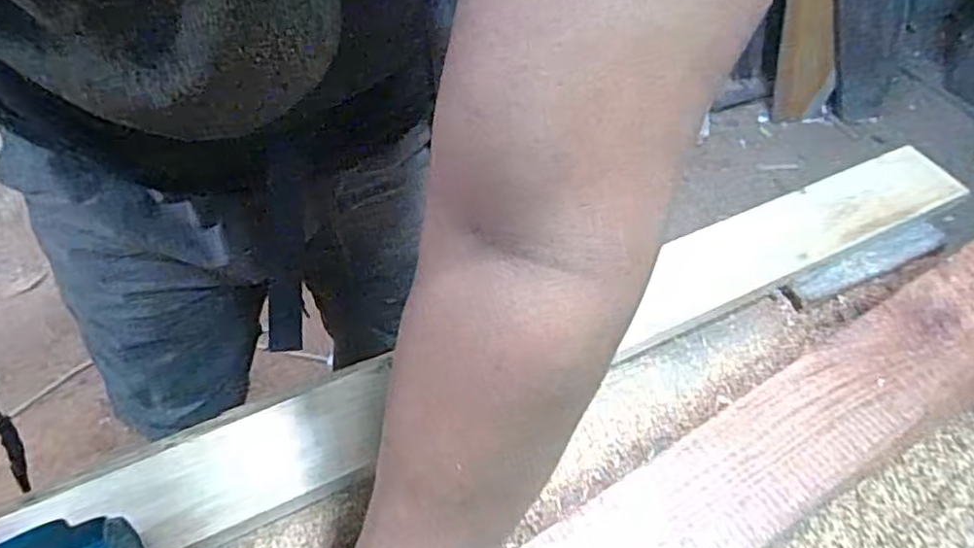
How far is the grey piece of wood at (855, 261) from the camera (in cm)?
65.1
